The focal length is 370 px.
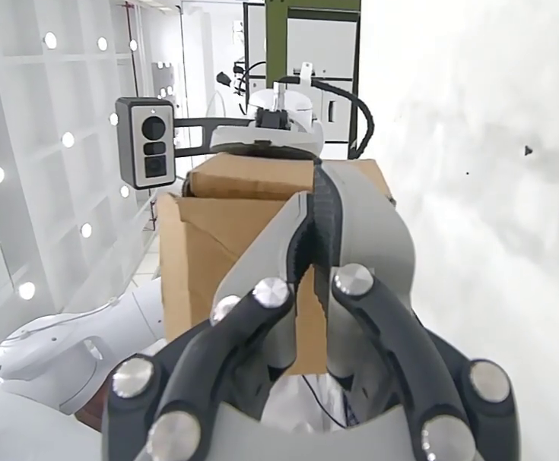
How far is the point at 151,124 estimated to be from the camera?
0.897 feet

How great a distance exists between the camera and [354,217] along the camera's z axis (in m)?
0.10

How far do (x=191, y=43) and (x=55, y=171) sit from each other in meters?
2.71

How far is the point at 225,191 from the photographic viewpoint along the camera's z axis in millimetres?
149

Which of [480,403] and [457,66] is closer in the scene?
[480,403]

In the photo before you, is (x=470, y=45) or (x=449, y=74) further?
(x=449, y=74)

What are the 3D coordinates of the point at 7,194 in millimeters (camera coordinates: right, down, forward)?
(-2940, -395, 4200)

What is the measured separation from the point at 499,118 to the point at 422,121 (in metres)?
0.14

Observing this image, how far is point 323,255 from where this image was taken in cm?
11.5

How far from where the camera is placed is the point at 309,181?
0.504 feet

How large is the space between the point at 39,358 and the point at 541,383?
1.884ft

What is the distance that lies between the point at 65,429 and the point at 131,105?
1.163 feet

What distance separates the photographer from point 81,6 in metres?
4.86

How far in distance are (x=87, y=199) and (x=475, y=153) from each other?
5.61 metres

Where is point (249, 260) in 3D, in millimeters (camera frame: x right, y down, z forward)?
(-8, 8, 103)

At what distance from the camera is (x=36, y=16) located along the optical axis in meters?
4.23

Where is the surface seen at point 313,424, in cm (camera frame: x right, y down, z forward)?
(7.8, 43.7, 86.1)

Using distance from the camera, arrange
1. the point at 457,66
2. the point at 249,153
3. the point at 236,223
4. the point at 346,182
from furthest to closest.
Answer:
the point at 457,66 > the point at 249,153 > the point at 236,223 > the point at 346,182

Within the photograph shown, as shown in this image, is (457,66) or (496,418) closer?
(496,418)

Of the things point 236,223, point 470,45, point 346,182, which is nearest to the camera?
point 346,182

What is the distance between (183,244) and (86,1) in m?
6.32

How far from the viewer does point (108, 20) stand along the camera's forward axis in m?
5.35

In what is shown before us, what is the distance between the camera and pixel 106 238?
554.1cm
